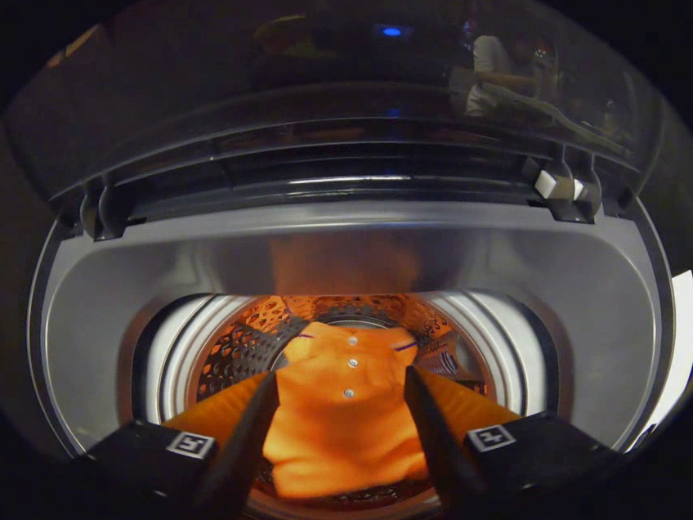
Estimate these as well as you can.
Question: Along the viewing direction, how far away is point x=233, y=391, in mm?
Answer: Roughly 115mm.

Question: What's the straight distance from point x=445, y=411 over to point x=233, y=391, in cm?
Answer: Around 10.8cm, point to point.

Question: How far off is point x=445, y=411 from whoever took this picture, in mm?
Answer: 92mm or so.

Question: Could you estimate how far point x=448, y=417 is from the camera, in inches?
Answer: 3.4in or so.

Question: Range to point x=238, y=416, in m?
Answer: Its depth is about 0.090m.

